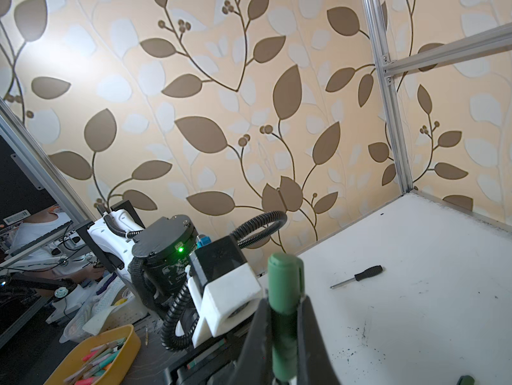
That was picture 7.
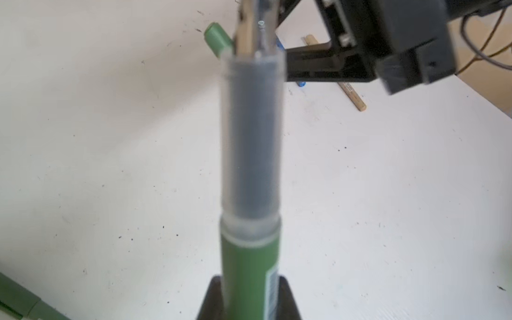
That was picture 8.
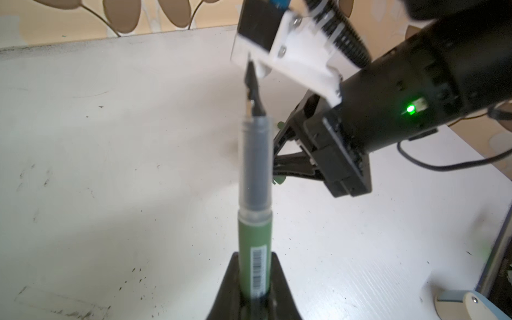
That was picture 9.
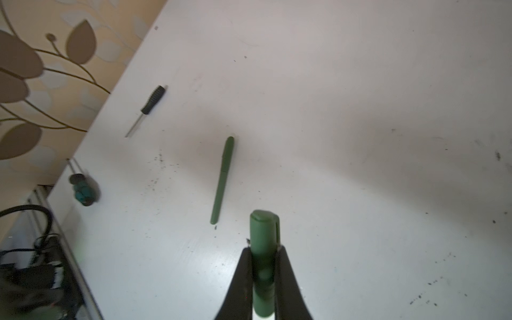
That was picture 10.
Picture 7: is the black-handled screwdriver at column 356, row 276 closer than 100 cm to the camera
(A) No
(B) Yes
B

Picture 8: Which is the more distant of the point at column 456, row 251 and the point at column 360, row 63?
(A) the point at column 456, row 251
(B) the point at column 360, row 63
A

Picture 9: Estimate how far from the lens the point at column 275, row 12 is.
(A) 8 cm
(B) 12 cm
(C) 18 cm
B

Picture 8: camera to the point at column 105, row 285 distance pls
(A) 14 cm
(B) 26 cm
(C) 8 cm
B

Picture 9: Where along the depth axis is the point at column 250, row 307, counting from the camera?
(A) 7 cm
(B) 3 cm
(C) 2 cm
A

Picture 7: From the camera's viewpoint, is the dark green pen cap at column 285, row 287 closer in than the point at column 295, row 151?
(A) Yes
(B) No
A

